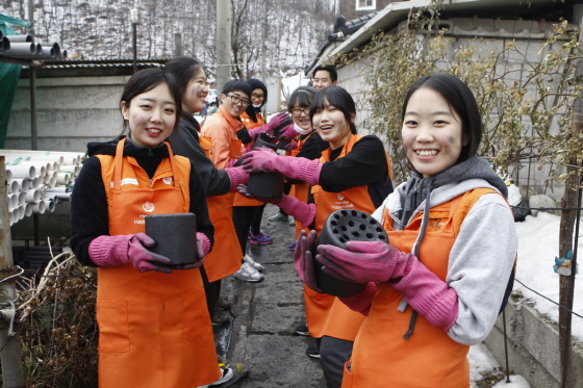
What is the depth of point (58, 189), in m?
4.953
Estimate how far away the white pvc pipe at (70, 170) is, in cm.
532.6
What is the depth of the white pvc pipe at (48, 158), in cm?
509.4
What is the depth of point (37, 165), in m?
4.652
